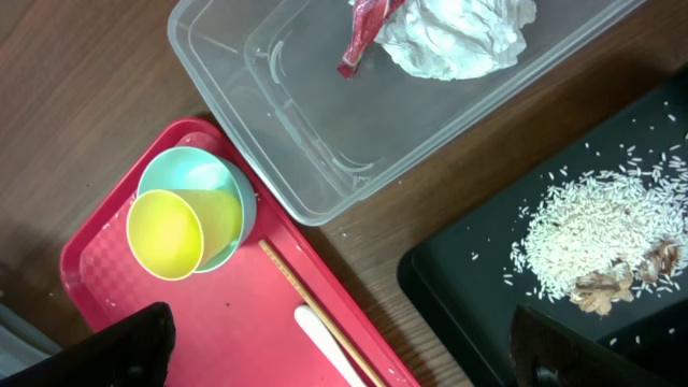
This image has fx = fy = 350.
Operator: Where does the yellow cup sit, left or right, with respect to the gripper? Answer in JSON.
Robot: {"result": "left"}
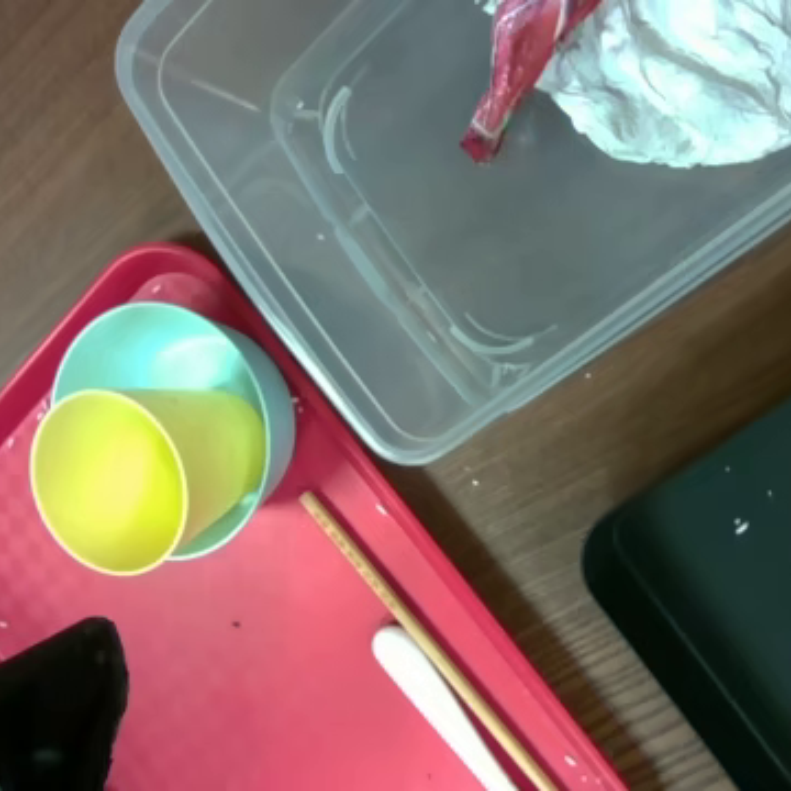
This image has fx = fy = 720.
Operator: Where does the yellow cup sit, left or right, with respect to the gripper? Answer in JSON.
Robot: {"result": "left"}
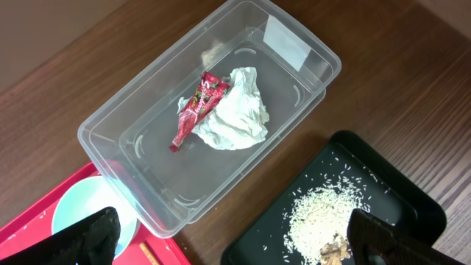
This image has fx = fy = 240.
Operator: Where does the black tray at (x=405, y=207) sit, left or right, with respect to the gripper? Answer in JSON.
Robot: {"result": "right"}
